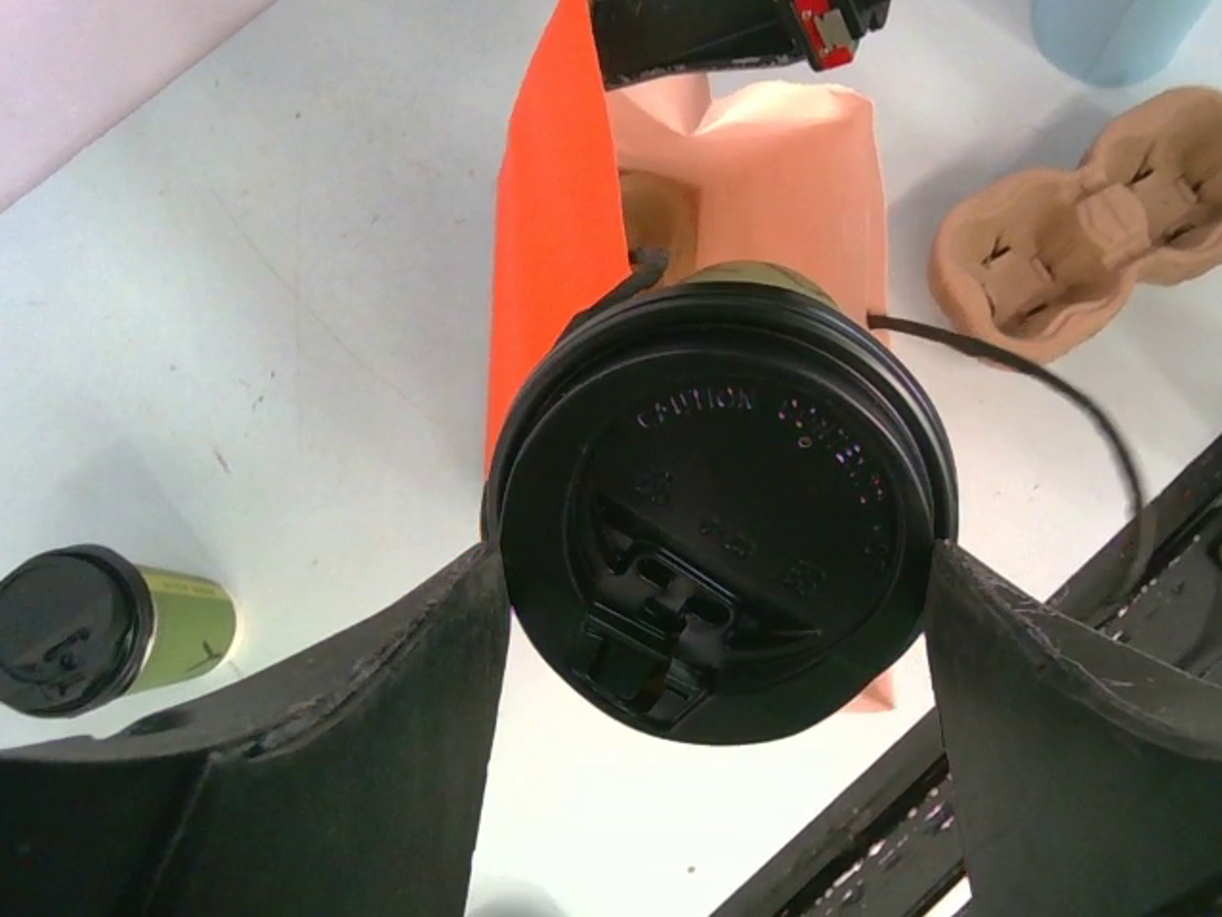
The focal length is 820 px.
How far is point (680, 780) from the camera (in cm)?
50.8
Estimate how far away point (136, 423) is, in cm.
56.7
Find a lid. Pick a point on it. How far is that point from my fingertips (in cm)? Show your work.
Where the fingertips would meet: at (721, 559), depth ≈ 14.9 cm
Lid: at (60, 650), depth ≈ 42.5 cm
Forward = object depth − fingertip depth = 42.5 − 14.9 = 27.6 cm
Right of the fingertips ≈ -34.9 cm
Down from the fingertips ≈ 8.1 cm
Total distance = √(forward² + right² + down²) = √(27.6² + (-34.9)² + 8.1²) = 45.2 cm
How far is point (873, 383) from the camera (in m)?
0.133
